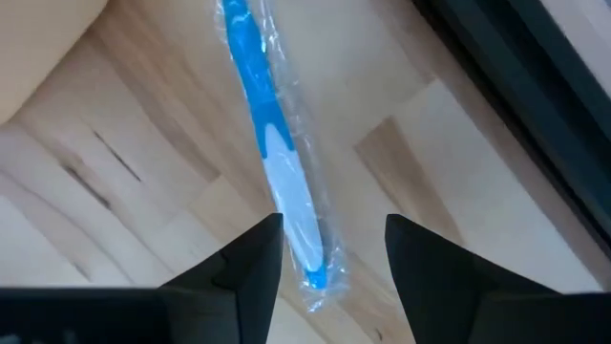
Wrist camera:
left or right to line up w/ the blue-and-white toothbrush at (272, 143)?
Left.
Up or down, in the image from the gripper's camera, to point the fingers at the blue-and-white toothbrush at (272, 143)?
Up.
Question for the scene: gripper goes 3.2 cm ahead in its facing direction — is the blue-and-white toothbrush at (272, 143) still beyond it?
No.
